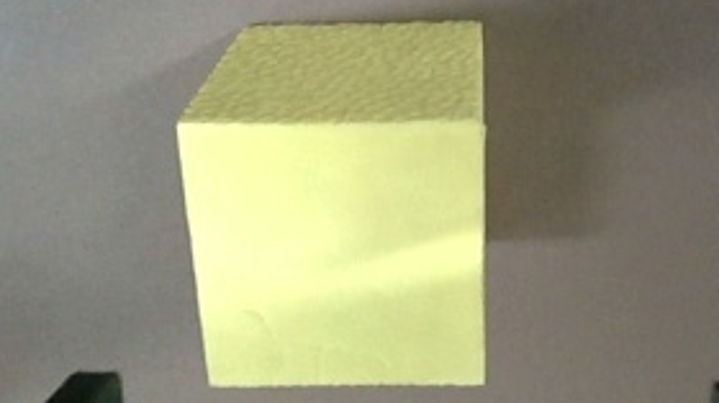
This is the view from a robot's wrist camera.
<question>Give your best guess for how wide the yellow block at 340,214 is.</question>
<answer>about 0.060 meters</answer>
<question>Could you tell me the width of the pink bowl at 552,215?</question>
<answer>not visible</answer>
